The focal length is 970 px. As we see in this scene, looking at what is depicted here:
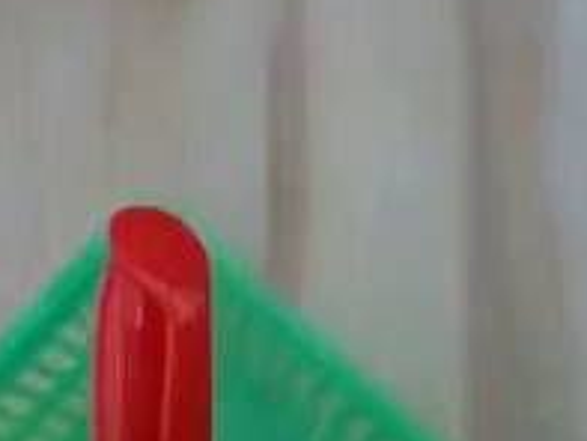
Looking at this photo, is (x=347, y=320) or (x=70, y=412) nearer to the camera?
(x=70, y=412)

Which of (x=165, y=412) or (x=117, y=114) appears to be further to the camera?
(x=117, y=114)

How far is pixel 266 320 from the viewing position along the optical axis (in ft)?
0.647

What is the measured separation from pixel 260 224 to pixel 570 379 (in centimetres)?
8.2

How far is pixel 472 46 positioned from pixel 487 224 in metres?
0.049

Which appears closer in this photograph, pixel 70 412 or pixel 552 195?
pixel 70 412

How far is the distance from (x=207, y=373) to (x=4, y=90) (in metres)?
0.207

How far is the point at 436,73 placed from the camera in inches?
10.67

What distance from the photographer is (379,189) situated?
0.854 feet

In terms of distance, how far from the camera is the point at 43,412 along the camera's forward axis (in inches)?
7.84

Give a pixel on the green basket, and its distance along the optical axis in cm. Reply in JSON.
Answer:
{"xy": [338, 427], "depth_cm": 19.6}

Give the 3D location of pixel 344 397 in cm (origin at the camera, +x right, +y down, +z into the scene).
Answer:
(0.9, 3.5, 19.4)

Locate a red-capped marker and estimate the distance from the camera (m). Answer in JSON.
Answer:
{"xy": [150, 391], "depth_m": 0.090}

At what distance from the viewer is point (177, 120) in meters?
0.272

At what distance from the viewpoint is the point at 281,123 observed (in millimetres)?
269

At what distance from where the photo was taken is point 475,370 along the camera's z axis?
24.3 cm

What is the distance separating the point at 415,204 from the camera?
258mm

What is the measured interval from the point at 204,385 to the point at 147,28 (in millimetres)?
206

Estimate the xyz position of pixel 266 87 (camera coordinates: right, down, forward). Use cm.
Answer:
(-0.9, -3.5, 27.3)
